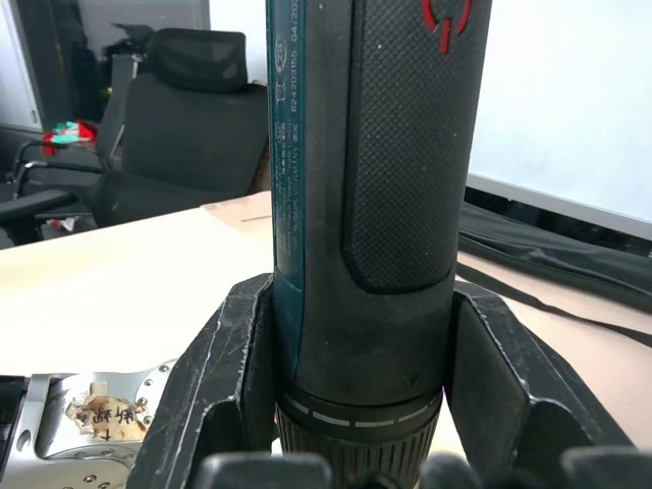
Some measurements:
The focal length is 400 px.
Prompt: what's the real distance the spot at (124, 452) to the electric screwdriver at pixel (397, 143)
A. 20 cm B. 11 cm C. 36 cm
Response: A

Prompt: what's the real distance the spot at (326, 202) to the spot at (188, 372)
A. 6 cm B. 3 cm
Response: B

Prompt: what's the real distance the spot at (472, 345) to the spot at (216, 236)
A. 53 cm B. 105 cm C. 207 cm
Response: A

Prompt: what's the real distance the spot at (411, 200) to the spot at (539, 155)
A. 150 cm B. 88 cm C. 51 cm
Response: B

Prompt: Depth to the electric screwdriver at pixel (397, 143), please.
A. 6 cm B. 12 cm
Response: A

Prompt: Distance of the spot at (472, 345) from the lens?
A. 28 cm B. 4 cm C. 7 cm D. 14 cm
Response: C

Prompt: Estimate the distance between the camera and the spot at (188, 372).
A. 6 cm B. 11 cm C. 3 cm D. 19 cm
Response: A

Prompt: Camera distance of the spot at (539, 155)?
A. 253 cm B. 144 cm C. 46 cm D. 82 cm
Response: D

